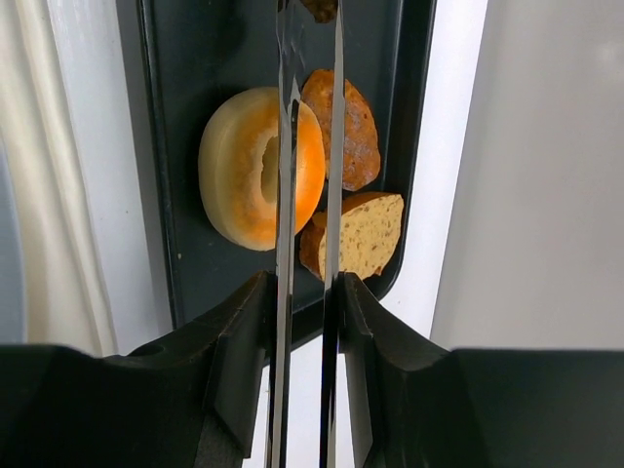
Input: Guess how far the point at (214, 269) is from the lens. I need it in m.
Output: 0.257 m from the camera.
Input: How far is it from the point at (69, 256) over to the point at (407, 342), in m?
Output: Somewhere around 0.175 m.
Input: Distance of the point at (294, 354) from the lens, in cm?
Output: It's 34.7 cm away.
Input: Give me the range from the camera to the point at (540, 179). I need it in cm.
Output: Somewhere near 43.3 cm.
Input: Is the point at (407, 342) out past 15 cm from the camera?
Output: nope
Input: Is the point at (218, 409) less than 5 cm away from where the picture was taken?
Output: nope
